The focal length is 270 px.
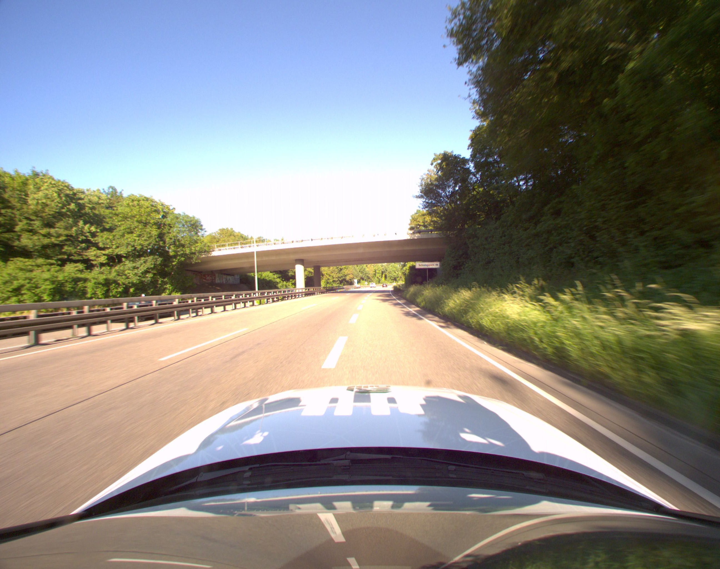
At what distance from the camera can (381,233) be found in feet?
106

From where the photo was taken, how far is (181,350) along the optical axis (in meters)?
6.46

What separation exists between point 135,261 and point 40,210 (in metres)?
8.56

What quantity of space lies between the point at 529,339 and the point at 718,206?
22.2 feet

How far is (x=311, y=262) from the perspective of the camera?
4570cm

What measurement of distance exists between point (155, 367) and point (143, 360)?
748 mm

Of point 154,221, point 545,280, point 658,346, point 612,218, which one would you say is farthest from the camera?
point 154,221

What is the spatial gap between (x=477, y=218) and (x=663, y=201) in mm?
16439

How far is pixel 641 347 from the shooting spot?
353 cm

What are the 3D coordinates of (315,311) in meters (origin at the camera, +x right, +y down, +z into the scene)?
(-2.87, 1.64, 15.78)

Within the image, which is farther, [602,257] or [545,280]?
[545,280]

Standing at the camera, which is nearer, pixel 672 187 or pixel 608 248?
pixel 672 187

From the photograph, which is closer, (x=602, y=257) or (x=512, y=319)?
(x=512, y=319)

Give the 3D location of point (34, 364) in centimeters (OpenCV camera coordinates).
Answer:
(-676, 164, 551)

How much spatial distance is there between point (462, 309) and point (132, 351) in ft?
32.2

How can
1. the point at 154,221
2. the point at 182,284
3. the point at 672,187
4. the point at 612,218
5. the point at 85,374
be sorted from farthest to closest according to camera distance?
the point at 182,284
the point at 154,221
the point at 612,218
the point at 672,187
the point at 85,374

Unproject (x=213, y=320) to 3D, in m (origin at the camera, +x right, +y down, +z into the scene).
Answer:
(-6.71, 1.63, 11.94)

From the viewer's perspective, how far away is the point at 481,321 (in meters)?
7.61

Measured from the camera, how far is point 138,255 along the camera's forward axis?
107ft

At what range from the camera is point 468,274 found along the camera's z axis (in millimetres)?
20185

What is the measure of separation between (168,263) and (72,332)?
24.2 meters

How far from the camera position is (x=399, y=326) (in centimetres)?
983

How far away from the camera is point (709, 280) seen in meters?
5.53
